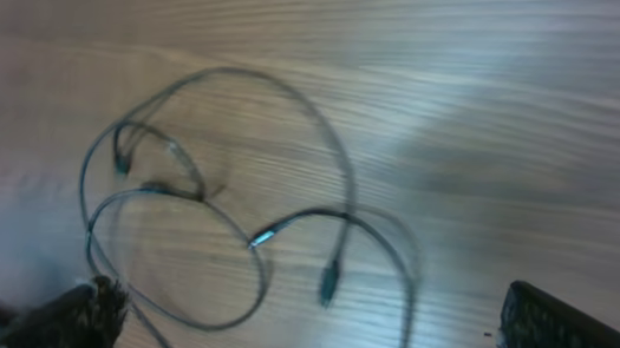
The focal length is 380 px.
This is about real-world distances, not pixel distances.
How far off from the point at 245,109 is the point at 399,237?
176mm

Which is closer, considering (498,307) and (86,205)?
(498,307)

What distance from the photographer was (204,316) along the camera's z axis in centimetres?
41.1

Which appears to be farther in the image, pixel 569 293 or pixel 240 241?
pixel 240 241

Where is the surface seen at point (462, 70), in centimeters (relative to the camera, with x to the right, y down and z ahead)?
(11.1, -7.6, 27.4)

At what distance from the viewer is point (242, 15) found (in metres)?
0.33

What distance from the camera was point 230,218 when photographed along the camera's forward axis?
1.232 feet

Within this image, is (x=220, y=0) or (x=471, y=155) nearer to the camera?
(x=471, y=155)

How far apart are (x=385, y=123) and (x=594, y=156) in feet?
0.47

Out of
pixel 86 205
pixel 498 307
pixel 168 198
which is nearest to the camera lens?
pixel 498 307

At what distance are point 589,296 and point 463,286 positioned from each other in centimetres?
8.5

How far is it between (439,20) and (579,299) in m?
0.23

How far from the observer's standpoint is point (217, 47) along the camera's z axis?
1.136 feet

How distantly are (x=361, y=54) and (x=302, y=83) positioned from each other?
5.5 cm

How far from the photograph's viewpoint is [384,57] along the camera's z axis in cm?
29.3

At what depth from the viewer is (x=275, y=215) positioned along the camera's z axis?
35.6 centimetres

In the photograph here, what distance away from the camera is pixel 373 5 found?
289 mm

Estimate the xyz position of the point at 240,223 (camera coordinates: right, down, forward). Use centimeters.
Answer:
(-6.7, 4.7, 37.2)

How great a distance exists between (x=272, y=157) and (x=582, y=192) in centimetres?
24.1

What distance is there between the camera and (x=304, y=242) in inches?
13.79

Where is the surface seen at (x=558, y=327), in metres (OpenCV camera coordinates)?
(0.049, 0.030, 0.075)

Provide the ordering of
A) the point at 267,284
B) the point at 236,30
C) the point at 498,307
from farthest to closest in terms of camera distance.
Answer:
the point at 267,284, the point at 236,30, the point at 498,307

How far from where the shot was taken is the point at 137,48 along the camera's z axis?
14.98 inches
